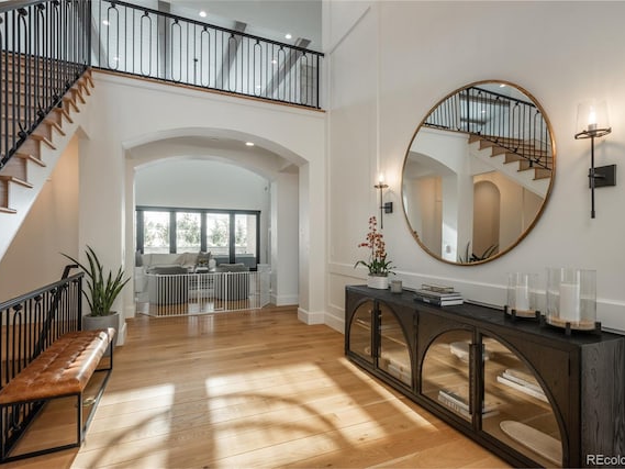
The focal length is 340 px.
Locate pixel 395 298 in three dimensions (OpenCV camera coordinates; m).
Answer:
(0.72, 0.55, 2.92)

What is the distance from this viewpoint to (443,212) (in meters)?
2.99

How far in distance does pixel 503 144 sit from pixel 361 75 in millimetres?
2343

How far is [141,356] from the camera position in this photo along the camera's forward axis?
11.5ft

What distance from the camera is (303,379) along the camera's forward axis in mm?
2968

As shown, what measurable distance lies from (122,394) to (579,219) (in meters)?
3.41

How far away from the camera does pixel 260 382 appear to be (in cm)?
289

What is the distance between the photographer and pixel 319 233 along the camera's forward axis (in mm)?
4979

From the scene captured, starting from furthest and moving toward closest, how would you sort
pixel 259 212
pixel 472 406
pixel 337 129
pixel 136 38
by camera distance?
pixel 259 212 → pixel 136 38 → pixel 337 129 → pixel 472 406

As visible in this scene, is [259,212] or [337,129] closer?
[337,129]

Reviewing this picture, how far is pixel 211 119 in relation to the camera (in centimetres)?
436

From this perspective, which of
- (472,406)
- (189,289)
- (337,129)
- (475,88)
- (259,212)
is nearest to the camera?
(472,406)

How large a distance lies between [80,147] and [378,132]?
337 cm

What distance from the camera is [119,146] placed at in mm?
3885

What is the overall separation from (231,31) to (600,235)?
4.51 meters

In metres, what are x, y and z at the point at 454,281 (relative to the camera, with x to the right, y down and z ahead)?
(1.18, 0.39, 2.84)

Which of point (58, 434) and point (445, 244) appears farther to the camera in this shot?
point (445, 244)

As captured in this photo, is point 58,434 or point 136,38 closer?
point 58,434

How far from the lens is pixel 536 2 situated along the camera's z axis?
2.25m

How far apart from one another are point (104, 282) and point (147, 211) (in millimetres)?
7153

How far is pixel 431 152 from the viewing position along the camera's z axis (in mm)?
3134

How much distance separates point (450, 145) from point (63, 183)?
5.16 metres

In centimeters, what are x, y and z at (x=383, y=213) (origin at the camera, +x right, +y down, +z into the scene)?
(80, -23, 379)
